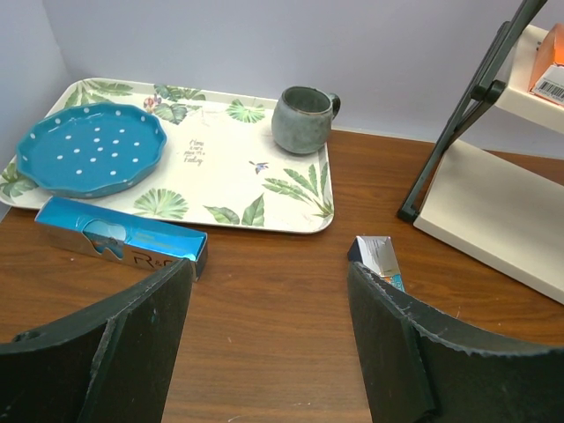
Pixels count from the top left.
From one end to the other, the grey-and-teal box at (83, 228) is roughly 0.193 meters.
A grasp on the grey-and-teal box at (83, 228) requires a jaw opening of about 0.059 meters.
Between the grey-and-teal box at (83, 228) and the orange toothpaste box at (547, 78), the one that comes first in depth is the orange toothpaste box.
